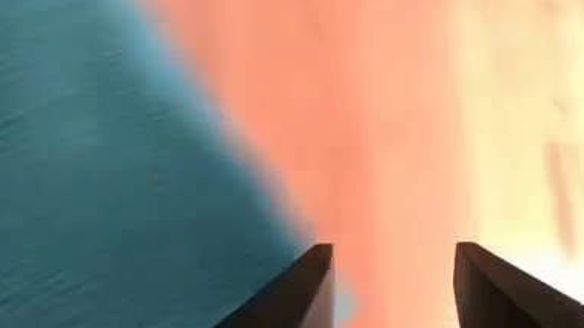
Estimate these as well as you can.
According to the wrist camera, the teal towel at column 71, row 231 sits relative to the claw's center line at 5 mm up.
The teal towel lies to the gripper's left.
